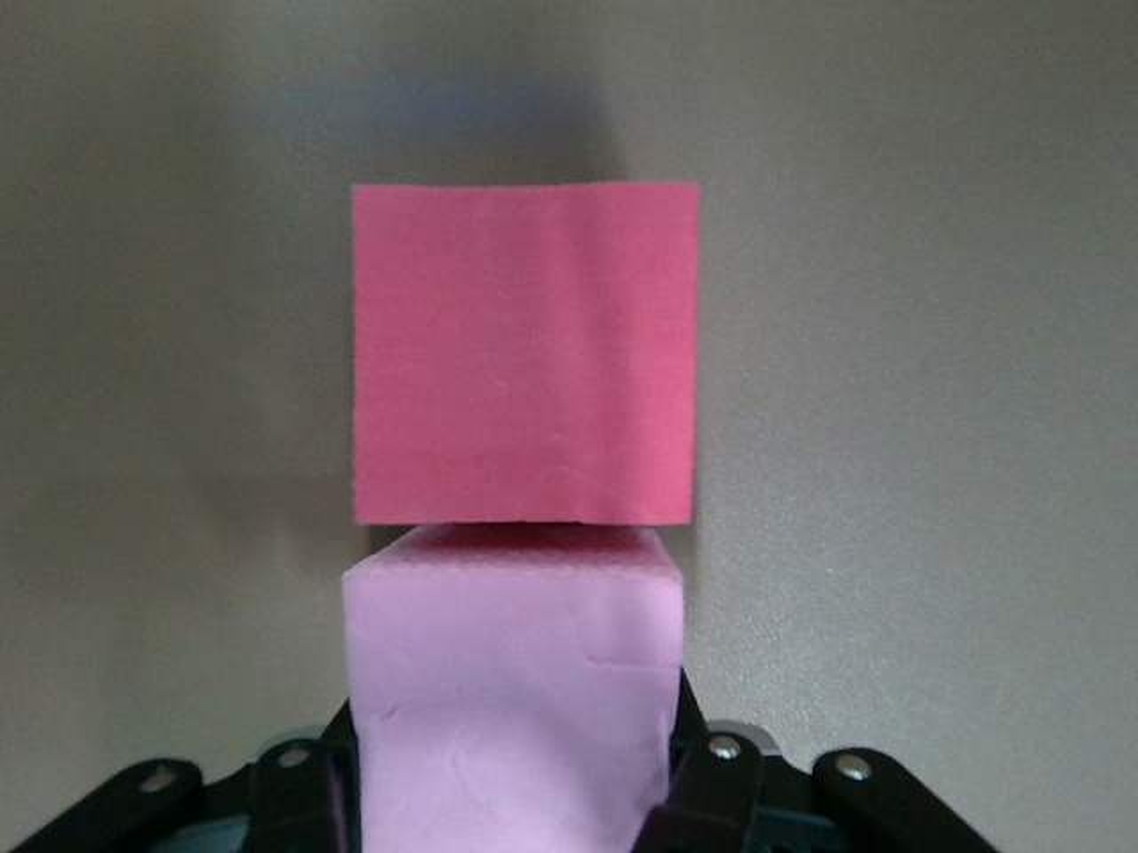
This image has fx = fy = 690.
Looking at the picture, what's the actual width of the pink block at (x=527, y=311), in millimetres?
58 millimetres
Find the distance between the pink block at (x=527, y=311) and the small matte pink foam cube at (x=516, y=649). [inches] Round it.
2 inches
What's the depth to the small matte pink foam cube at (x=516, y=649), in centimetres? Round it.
12 centimetres
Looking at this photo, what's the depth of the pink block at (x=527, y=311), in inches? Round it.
5 inches
